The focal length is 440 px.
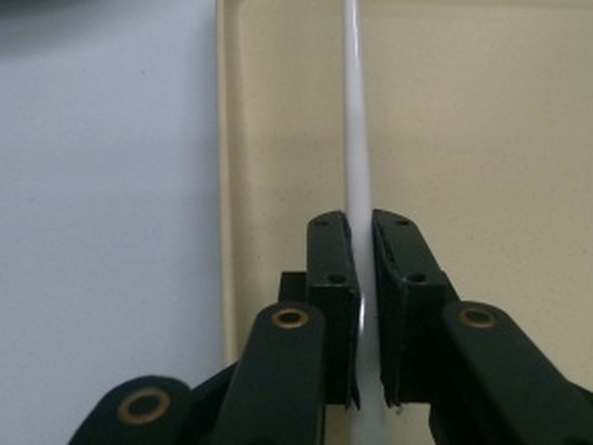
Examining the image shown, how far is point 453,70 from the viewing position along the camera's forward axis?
0.572 ft

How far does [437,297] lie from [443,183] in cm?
7.5

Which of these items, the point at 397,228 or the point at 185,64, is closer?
the point at 397,228

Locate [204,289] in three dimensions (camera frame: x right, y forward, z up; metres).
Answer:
(-0.025, 0.119, -0.018)

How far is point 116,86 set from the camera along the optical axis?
0.157 meters

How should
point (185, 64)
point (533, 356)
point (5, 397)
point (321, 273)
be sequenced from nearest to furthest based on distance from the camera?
point (533, 356)
point (321, 273)
point (5, 397)
point (185, 64)

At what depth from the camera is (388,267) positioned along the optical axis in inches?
3.28

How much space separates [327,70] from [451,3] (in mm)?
82

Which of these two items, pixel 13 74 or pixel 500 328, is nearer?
pixel 500 328

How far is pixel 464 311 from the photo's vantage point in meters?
0.071

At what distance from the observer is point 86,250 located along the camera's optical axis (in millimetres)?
123

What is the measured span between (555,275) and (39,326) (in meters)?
0.142

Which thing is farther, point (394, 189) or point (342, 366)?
point (394, 189)

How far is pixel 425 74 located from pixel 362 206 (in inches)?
3.42

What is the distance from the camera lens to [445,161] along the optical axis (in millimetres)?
147

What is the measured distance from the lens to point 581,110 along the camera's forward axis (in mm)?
168

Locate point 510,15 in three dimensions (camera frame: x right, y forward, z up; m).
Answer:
(0.100, 0.201, 0.097)

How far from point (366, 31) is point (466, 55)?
43mm

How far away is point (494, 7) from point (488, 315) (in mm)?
187

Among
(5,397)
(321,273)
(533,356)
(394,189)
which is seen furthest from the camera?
(394,189)

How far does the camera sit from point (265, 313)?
0.238ft

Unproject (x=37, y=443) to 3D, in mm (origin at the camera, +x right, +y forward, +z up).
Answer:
(-56, 98, -48)

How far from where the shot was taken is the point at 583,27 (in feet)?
0.658
